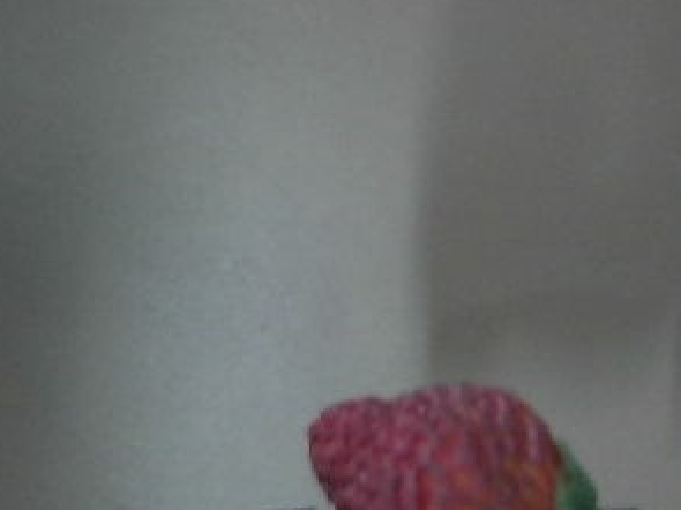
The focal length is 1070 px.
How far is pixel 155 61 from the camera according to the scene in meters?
0.183

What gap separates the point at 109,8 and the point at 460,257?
7.4 cm

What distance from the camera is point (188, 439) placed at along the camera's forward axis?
199 millimetres

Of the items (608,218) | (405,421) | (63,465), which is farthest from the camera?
(63,465)

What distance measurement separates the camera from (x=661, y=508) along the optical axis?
192 mm

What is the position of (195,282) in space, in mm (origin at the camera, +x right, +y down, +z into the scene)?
(-26, 5, 192)

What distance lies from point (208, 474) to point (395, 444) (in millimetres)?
71

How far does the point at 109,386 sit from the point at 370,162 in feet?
0.207

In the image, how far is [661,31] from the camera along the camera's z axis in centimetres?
17.4

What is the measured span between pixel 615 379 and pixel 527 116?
0.049 meters

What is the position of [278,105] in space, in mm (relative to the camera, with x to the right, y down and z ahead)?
(-11, -26, 183)

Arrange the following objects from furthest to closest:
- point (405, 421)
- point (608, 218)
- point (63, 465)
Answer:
point (63, 465) → point (608, 218) → point (405, 421)

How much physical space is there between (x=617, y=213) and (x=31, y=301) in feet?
0.345

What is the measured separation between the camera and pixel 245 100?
0.183m

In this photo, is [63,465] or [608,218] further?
[63,465]

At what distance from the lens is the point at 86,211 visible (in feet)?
0.626

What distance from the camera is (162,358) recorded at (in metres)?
0.196

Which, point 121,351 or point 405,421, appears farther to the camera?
point 121,351

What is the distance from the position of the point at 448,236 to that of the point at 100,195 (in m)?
0.062

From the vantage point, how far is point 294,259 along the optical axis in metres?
0.189

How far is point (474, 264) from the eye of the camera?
186 millimetres

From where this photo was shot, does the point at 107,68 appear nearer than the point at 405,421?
No

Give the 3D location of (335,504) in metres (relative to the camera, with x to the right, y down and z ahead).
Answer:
(-0.001, 0.032, 0.141)
